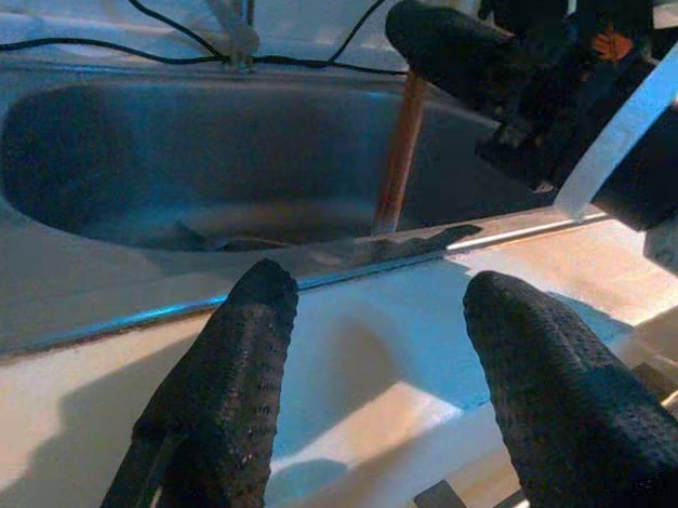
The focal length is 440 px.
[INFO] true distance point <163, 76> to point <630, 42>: 46 centimetres
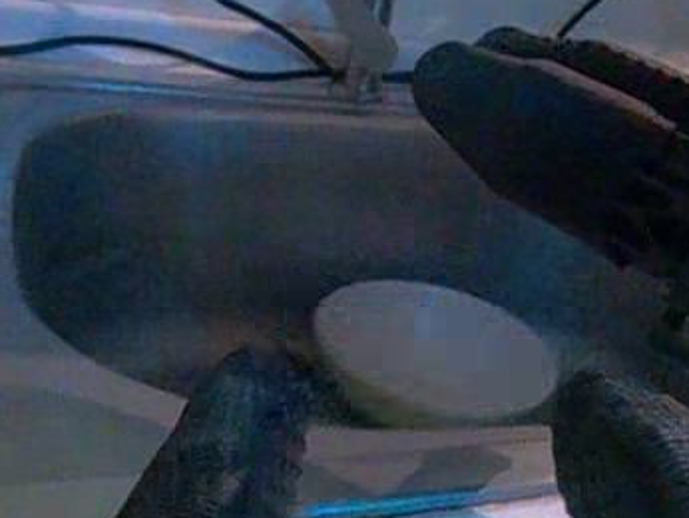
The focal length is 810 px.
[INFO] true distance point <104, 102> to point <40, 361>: 29 centimetres
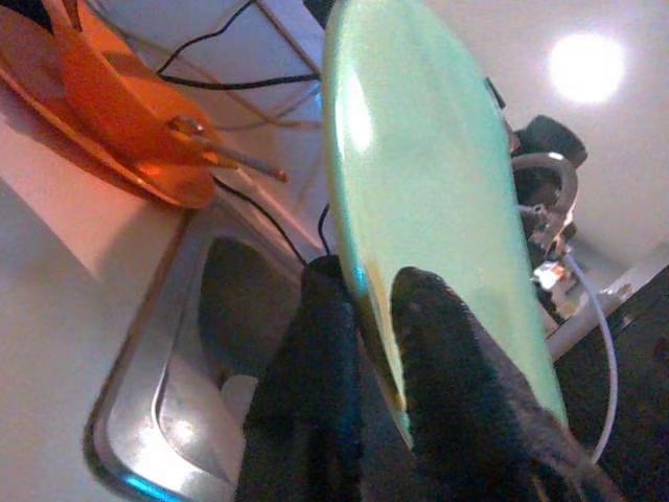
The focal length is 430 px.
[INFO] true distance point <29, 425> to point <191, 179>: 31 centimetres
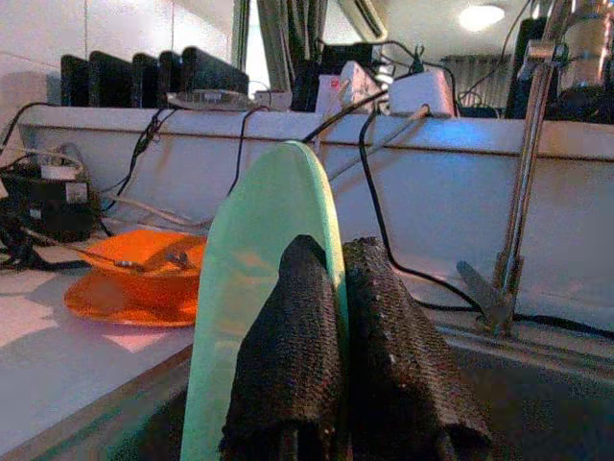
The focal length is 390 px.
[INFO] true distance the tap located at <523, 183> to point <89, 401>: 44 centimetres
